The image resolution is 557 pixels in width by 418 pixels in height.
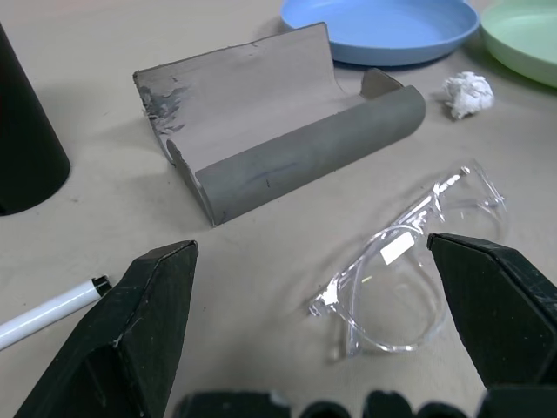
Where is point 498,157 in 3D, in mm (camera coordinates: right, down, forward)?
(139, -34, 215)

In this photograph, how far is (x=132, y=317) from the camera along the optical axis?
0.203 feet

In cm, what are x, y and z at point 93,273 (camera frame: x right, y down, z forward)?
(-9.0, 3.0, 16.6)

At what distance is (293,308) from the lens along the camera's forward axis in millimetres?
152

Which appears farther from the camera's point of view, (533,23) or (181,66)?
(533,23)

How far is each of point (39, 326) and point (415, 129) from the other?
0.229 metres

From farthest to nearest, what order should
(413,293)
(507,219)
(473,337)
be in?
1. (507,219)
2. (413,293)
3. (473,337)

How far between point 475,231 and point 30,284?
8.79 inches

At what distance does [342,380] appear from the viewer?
0.436 feet

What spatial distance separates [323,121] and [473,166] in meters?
0.100

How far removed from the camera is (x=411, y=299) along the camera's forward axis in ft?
0.507

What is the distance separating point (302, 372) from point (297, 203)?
8.9cm

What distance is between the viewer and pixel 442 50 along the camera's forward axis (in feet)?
0.934

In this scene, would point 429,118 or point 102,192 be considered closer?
point 102,192

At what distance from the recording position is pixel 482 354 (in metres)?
0.078

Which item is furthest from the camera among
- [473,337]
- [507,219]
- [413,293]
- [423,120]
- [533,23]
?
[533,23]

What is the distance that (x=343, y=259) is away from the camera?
16.8cm

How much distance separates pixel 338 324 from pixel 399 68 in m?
0.237

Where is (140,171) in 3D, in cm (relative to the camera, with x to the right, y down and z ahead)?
(-8.5, -2.4, 21.1)

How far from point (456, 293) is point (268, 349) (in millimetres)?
80

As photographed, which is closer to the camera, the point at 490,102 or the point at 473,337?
the point at 473,337

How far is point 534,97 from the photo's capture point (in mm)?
260

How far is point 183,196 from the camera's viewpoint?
19.8 cm
